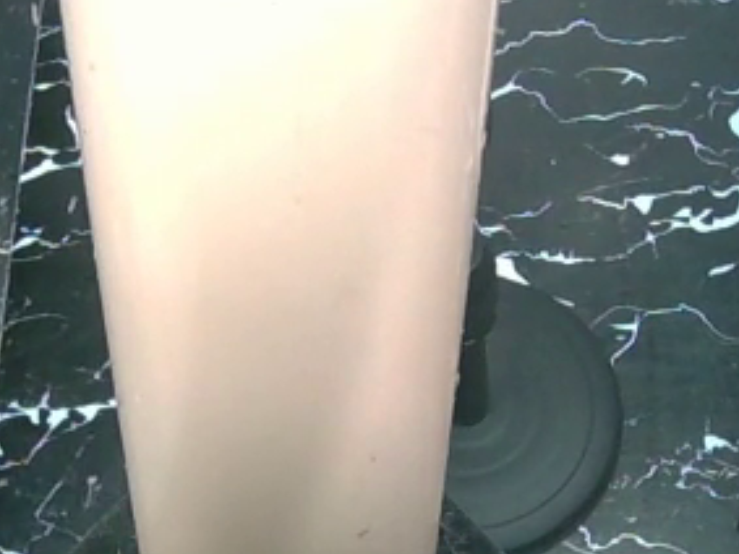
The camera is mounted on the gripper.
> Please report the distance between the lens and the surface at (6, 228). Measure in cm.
44.6 cm
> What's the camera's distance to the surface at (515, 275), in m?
0.403 m
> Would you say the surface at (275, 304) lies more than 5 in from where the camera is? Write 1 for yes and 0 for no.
0
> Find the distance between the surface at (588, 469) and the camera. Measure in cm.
36.5 cm
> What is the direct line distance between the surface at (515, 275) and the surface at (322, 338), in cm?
32.9 cm
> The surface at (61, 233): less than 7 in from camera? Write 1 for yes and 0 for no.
0
